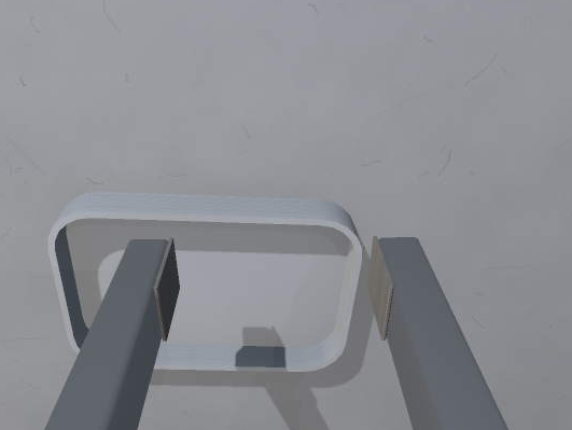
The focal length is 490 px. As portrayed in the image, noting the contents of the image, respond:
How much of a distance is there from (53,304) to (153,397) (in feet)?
0.249

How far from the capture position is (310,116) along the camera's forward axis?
0.181 meters

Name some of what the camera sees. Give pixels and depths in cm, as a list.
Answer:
- tray [223, 275]: 21.3 cm

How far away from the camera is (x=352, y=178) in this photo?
195mm

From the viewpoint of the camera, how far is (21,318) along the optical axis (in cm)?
22.3

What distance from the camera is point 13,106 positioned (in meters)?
0.172

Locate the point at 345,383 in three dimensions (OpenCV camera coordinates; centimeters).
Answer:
(3.1, 8.9, 25.7)

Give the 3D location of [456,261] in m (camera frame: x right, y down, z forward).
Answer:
(0.075, 0.021, 0.220)

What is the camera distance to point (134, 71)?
0.169 metres

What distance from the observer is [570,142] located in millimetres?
193

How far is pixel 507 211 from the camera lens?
20.8cm

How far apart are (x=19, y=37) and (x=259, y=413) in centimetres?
21.3

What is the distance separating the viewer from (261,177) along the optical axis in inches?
7.59

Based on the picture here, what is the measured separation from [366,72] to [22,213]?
14.6cm

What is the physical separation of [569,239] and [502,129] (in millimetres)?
66
